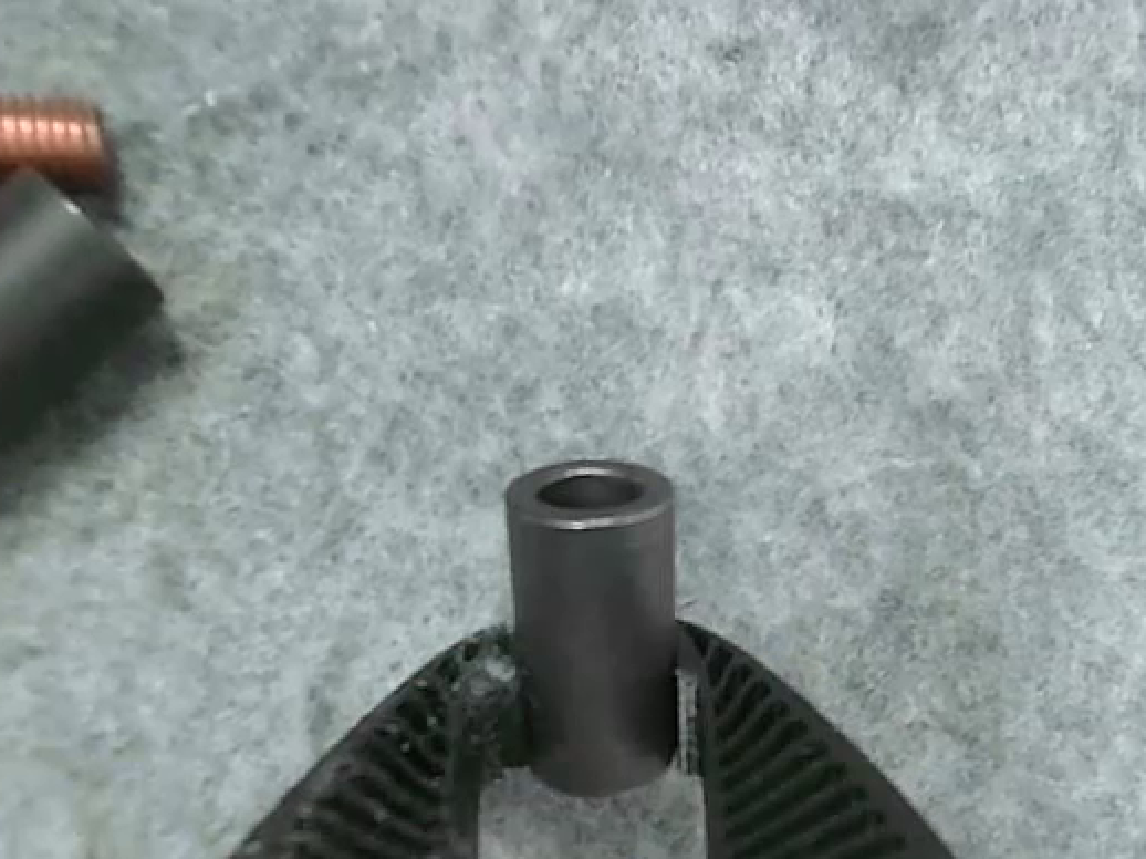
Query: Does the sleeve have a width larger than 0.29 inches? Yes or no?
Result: yes
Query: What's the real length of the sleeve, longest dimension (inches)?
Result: 1.6
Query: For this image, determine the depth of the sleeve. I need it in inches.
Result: 4.3
